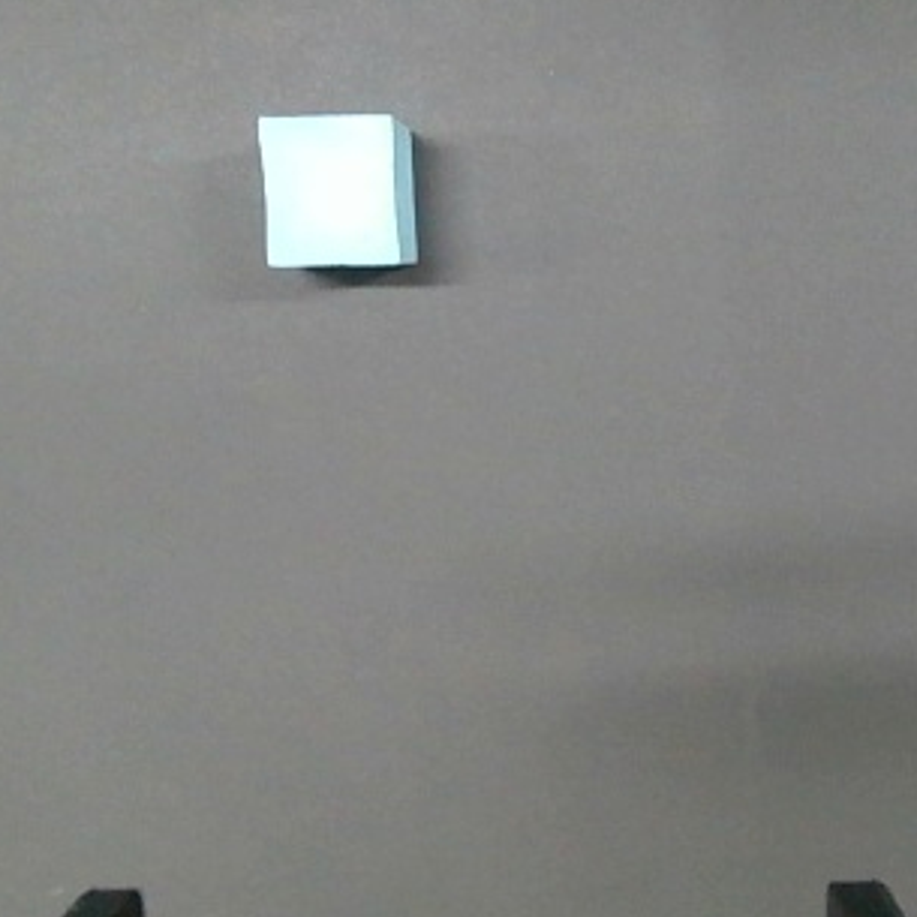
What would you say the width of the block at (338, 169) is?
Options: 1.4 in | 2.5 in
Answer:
2.5 in
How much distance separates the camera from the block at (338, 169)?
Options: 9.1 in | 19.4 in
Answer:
19.4 in
